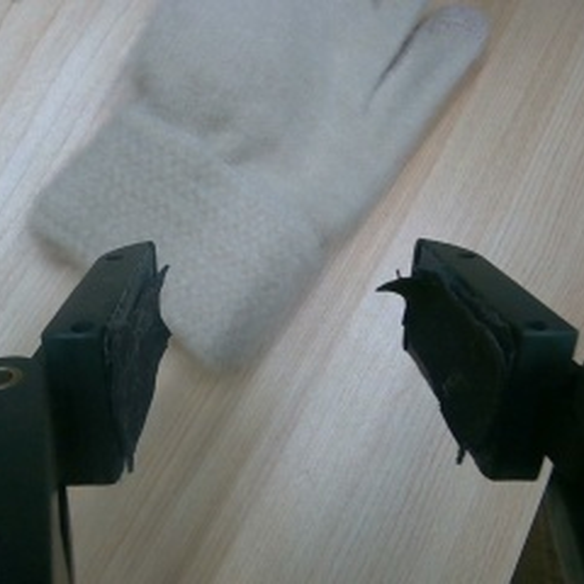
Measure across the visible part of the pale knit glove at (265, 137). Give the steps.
Real size ≈ 8.7 cm
Endpoints: (135, 49), (369, 207)
Size in pixels = √((369 - 135)² + (207 - 49)²) = 282 px
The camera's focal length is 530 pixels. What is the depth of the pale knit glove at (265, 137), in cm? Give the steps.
Depth = focal length × real size / size in pixels = 530 × 8.7 / 282 = 16.4 cm
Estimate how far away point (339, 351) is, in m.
0.17
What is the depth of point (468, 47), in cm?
18.5
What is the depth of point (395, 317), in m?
0.17
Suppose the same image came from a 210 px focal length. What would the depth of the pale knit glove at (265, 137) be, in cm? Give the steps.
Depth = focal length × real size / size in pixels = 210 × 8.7 / 282 = 6.5 cm
